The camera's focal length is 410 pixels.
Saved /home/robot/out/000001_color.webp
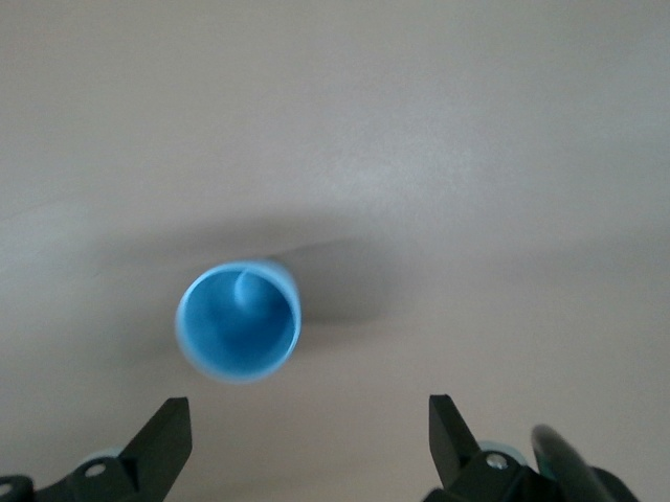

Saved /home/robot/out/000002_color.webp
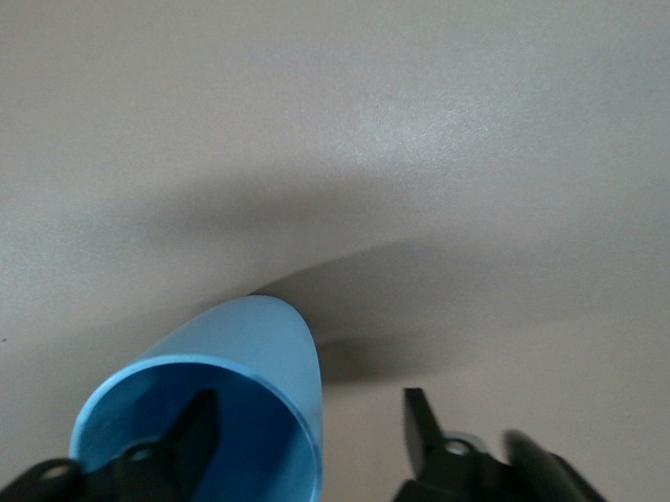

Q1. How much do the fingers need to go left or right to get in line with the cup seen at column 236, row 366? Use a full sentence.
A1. Compared with the fingertips, the cup seen at column 236, row 366 sits off to the side by 0.021 m to the left.

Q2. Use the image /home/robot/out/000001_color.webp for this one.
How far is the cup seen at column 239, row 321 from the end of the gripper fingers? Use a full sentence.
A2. The gap between the jaw tips and the cup seen at column 239, row 321 is about 0.178 m.

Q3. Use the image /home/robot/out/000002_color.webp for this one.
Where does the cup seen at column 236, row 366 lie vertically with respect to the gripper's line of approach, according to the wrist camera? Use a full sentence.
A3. Looking through the wrist camera, the vertical separation between the gripper's forward line and the cup seen at column 236, row 366 is 0.029 m up.

